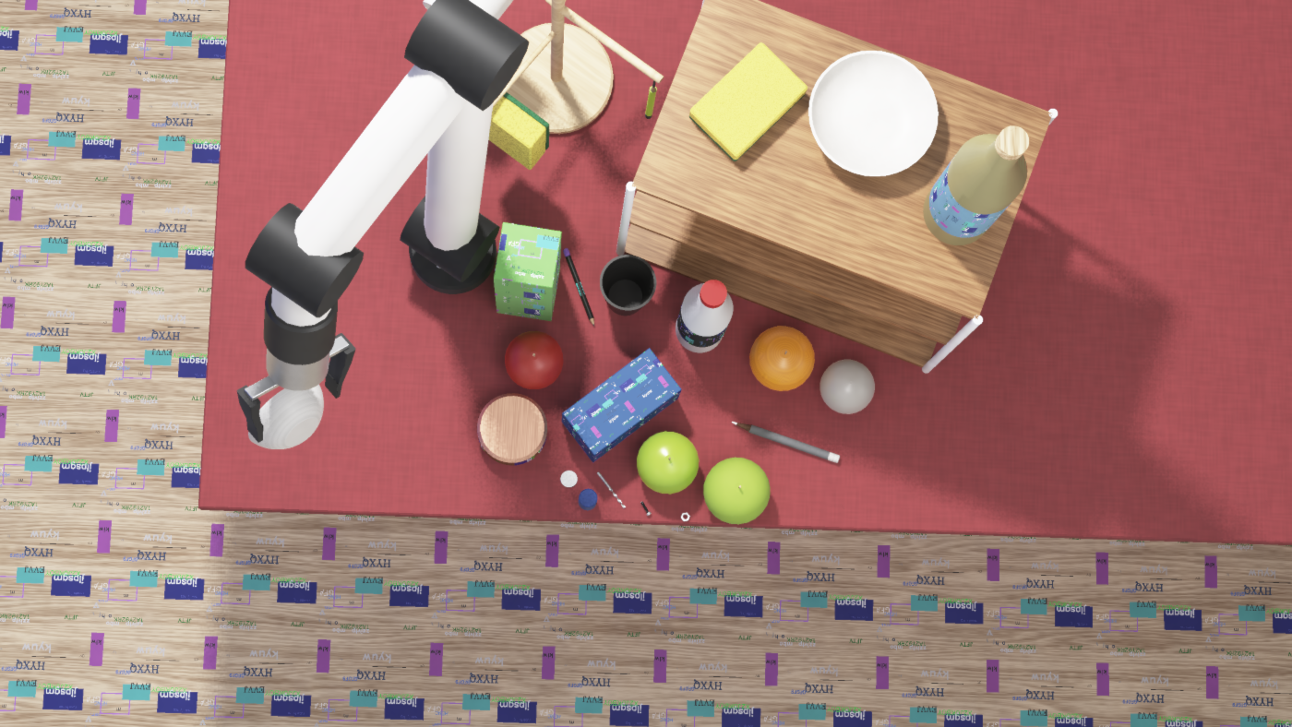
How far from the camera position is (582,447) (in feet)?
9.033

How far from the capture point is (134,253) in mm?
3540

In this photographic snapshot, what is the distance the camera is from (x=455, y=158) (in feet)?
7.725

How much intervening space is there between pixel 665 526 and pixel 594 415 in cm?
83.8

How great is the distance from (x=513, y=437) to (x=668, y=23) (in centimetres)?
56.7

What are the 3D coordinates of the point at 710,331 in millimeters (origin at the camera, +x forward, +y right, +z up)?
(2655, 75, 37)

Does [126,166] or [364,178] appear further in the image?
[126,166]

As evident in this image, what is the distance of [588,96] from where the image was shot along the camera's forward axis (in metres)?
2.826

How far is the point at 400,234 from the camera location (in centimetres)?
267.5

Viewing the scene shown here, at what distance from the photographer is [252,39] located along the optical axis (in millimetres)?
2833

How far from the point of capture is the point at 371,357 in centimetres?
277.4

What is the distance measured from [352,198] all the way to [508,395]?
57.8 centimetres

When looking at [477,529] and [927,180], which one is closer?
[927,180]

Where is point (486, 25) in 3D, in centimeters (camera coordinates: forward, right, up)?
(212.5, -14.9, 31.7)

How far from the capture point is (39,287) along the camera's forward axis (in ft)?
11.563

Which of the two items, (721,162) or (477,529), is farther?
(477,529)

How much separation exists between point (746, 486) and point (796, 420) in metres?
0.136
